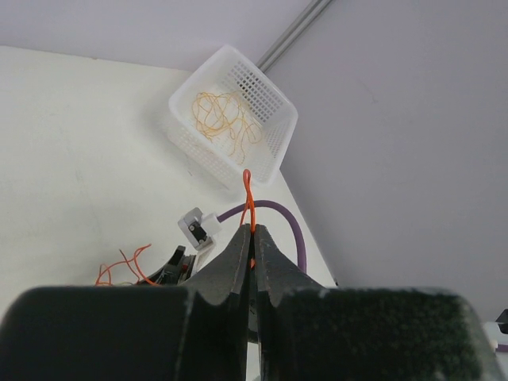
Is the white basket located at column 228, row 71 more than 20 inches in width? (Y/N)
N

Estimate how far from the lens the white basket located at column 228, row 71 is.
Around 0.83 meters.

